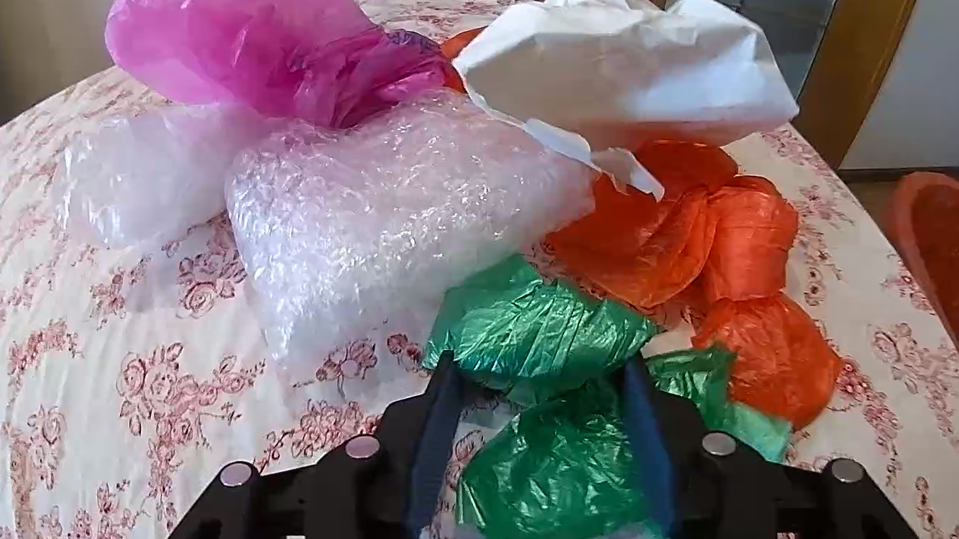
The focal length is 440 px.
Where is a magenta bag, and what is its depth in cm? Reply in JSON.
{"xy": [262, 34], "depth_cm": 12.4}
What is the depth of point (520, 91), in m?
0.12
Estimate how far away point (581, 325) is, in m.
0.11
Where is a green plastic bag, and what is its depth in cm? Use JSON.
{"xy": [526, 336], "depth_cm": 11.2}
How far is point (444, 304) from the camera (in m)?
0.13
